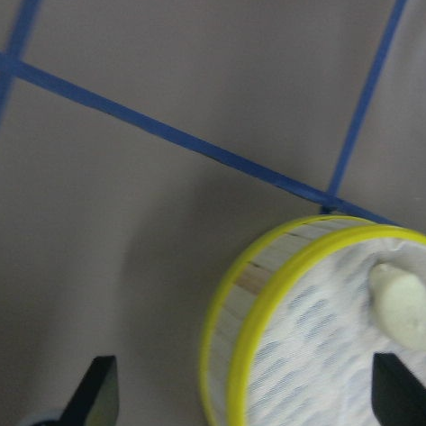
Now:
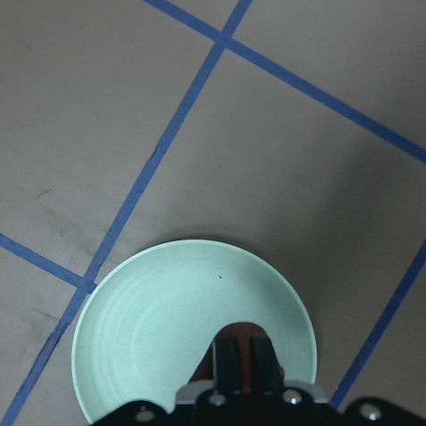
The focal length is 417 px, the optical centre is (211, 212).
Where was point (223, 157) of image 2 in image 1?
out of view
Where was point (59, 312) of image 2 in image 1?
out of view
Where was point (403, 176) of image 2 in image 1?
out of view
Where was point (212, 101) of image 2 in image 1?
out of view
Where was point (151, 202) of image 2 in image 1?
out of view
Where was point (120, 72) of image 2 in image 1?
out of view
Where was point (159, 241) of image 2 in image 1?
out of view
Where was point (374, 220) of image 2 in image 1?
out of view
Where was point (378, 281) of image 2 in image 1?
out of view
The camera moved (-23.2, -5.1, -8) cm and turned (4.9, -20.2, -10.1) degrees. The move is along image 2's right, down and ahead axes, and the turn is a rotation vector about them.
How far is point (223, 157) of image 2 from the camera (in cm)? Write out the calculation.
Same point in image 1: out of view, so can't triangulate
Depth ≈ 35.9 cm
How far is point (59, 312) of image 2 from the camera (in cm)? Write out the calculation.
Same point in image 1: out of view, so can't triangulate
Depth ≈ 36.4 cm
